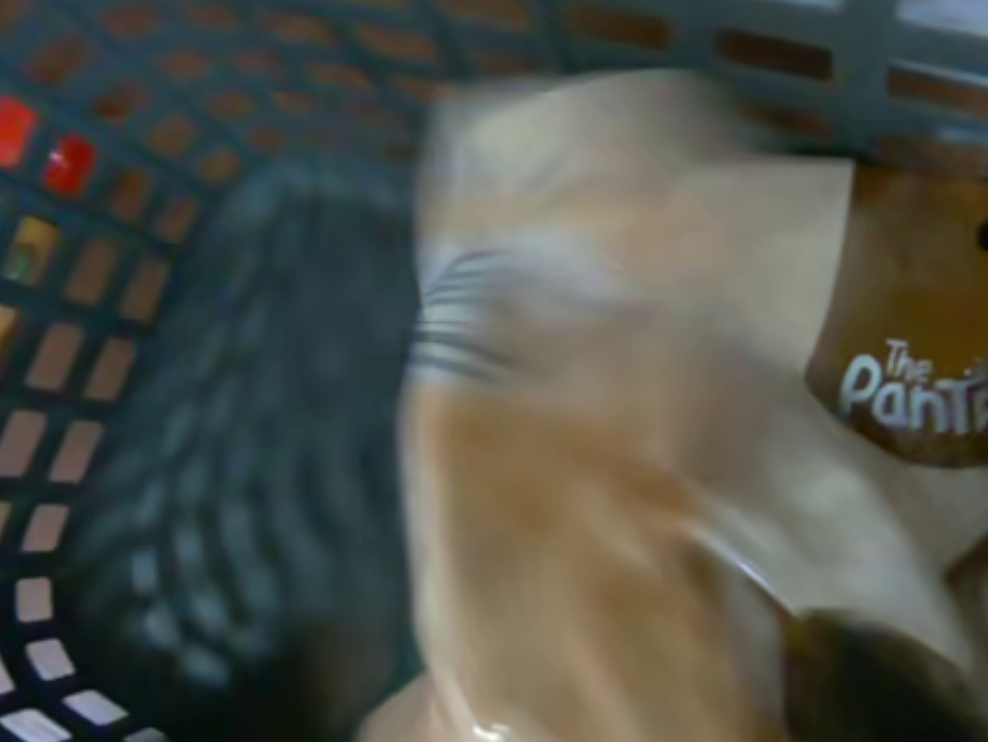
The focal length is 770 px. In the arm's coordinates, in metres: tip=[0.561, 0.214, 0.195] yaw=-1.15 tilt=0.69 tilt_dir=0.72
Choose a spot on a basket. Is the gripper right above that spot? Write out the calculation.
Basket: at (83, 464)
Where the gripper would land: (657, 603)
Error right in the image ≈ -0.240 m
Error up in the image ≈ 0.042 m
Image right, in the arm's axes = (cos(yaw), sin(yaw)) = (cos(-1.15), sin(-1.15)) = (0.408, -0.913)
Image up, in the arm's axes = (-sin(yaw), cos(yaw)) = (0.913, 0.408)
Move = error right × image right + error up × image up = -0.240 × (0.408, -0.913) + 0.042 × (0.913, 0.408) = (-0.060, 0.236) m
Goal = tip + move = (0.561, 0.214) + (-0.060, 0.236) = (0.501, 0.450) m
Distance to move = √((-0.060)² + 0.236²) = 0.244 m
Lined up (within 0.02 m)? 0.244 ≥ 0.02, so no
